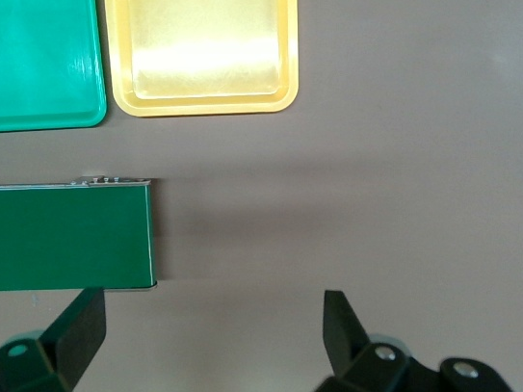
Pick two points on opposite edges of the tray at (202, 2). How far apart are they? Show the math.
Physical span ≈ 26.4 cm
Edge pixels: (107, 23), (295, 20)
Span in the image = sqrt((295 - 107)^2 + (23 - 20)^2) = 188 px
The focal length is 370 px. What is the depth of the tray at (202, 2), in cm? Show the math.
Distance from the camera = focal length * physical span / span in the image = 370 * 26.4 / 188 = 52.0 cm
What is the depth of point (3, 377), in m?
0.096
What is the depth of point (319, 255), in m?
0.600
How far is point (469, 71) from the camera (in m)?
0.558
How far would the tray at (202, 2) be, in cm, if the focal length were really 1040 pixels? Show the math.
Distance from the camera = focal length * physical span / span in the image = 1040 * 26.4 / 188 = 146.0 cm
